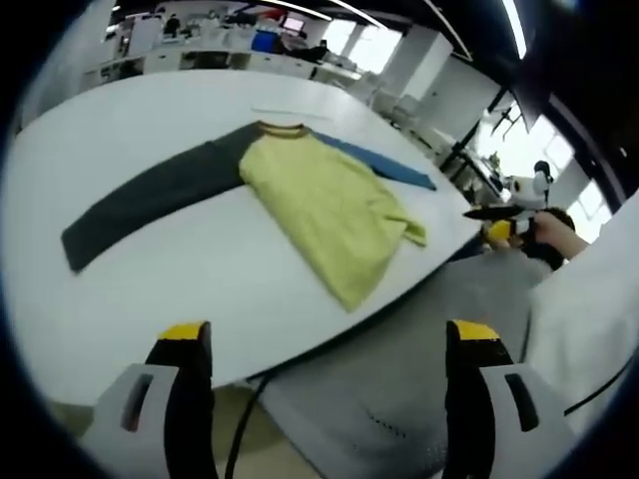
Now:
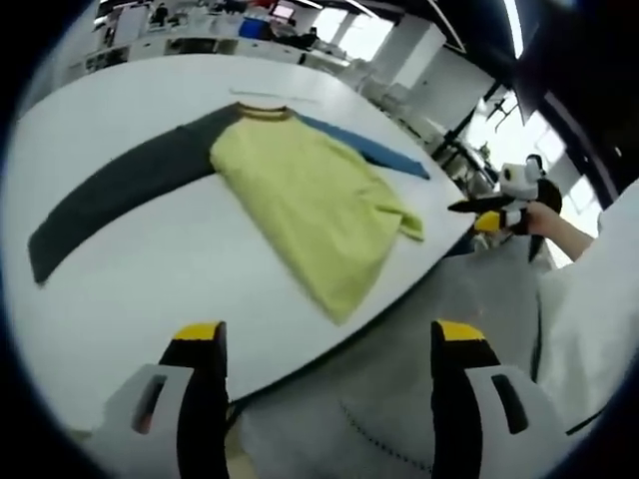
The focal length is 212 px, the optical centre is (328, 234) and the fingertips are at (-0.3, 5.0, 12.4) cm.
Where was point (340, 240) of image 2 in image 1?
[353, 245]
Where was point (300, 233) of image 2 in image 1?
[319, 237]
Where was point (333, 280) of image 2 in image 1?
[346, 277]
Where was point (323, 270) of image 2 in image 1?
[338, 270]
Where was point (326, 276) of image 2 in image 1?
[341, 275]
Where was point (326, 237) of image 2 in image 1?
[341, 241]
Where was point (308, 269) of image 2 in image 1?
[325, 267]
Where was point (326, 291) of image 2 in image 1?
[340, 286]
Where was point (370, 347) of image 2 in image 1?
[379, 337]
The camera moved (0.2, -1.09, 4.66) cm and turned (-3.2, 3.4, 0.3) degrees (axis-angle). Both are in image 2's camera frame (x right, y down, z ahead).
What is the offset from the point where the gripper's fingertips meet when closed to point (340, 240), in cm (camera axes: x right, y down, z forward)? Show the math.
Same point in image 1: (353, 245)
Lens distortion: small
Without the rotation = (353, 245) rotated by (3.2, -3.4, -0.3) degrees = (340, 233)
Parallax in y = 233 - 240 = -7 px, too small to triangulate
Depth: about 25.5 cm
Right of the camera = (x - centre x) * depth / focal length = (340 - 328) * 25.5 / 212 = 1.4 cm
Down from the camera = (y - centre y) * depth / focal length = (240 - 234) * 25.5 / 212 = 0.7 cm
Offset = (right, down, depth) - fingertips = (1.4, 0.7, 25.5) - (-0.3, 5.0, 12.4) = (1.7, -4.3, 13.1) cm
Would closing now pinch that exact spot? no
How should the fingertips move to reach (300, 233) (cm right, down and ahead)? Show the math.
Same point in image 1: (319, 237)
Lens distortion: small
Without the rotation = (319, 237) rotated by (3.2, -3.4, -0.3) degrees = (306, 225)
Parallax in y = 225 - 233 = -8 px, too small to triangulate
Depth: about 23.3 cm
Right of the camera = (x - centre x) * depth / focal length = (300 - 328) * 23.3 / 212 = -3.1 cm
Down from the camera = (y - centre y) * depth / focal length = (233 - 234) * 23.3 / 212 = -0.1 cm
Offset = (right, down, depth) - fingertips = (-3.1, -0.1, 23.3) - (-0.3, 5.0, 12.4) = (-2.8, -5.1, 10.9) cm
Would closing now pinch that exact spot? no
